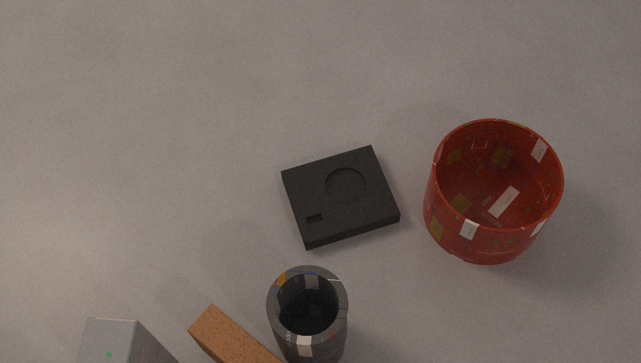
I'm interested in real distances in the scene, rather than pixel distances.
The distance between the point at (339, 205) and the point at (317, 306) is 7.4 cm.
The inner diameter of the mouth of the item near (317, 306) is 3.4 cm.
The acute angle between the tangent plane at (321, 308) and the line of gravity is 2°.
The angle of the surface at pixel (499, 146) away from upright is 0°.
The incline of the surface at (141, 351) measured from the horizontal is 90°.
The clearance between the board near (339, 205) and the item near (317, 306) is 4.0 cm.
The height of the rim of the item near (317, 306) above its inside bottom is 7.4 cm.
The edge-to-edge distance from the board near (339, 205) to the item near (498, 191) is 1.7 cm.
